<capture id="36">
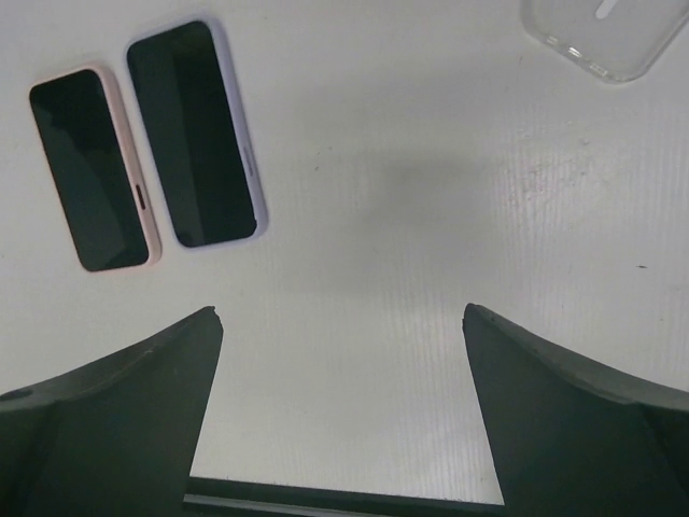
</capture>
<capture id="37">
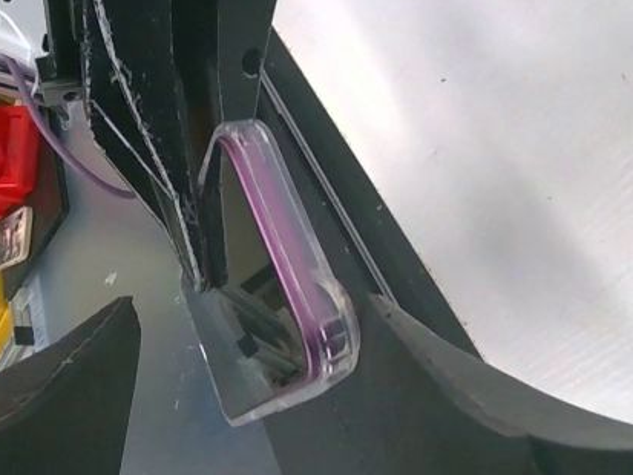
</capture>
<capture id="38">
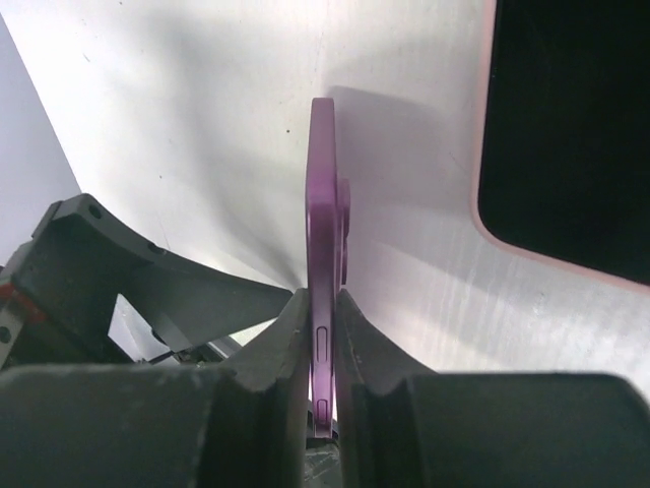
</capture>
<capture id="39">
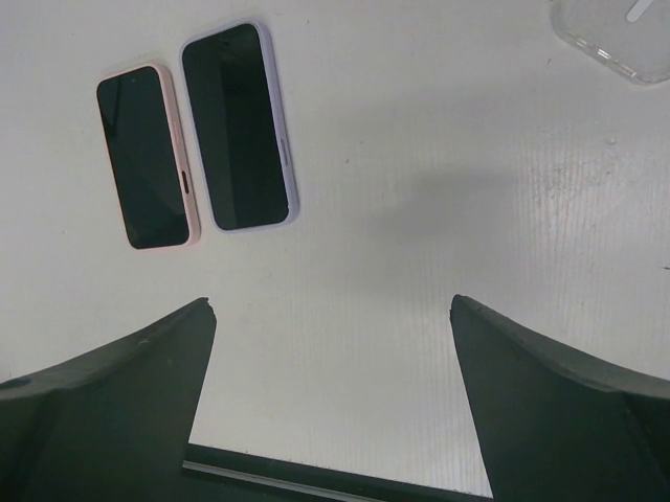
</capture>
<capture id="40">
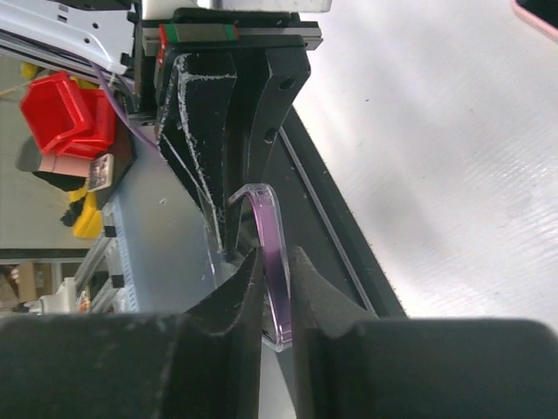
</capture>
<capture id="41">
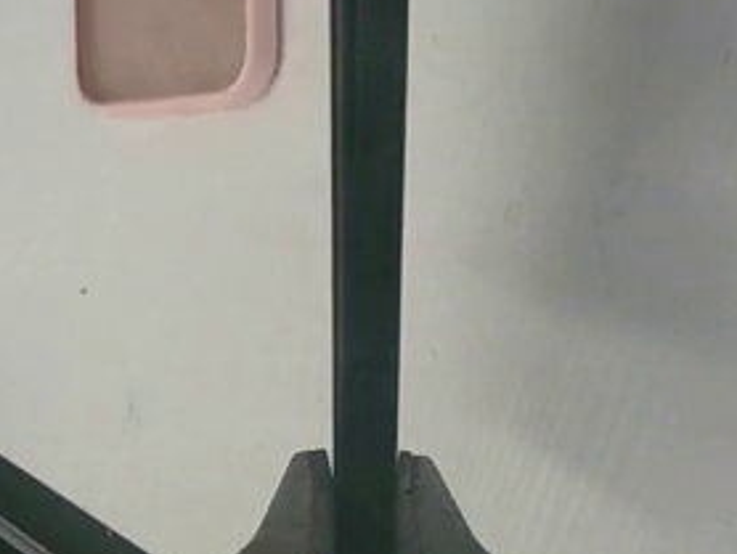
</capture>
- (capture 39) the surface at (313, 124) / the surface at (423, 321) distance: 6.5 inches
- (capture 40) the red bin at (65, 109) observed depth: 29.2 inches
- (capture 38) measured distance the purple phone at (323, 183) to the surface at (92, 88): 11.7 inches
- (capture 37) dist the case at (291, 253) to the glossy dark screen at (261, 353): 1.8 inches
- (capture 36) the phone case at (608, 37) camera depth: 9.1 inches
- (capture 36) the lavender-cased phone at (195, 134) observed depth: 11.4 inches
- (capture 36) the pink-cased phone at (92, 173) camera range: 12.4 inches
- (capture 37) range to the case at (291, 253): 5.9 inches
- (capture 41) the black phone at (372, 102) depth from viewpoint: 3.9 inches
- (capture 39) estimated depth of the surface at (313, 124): 11.8 inches
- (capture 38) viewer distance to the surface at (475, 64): 4.3 inches
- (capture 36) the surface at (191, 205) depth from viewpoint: 11.9 inches
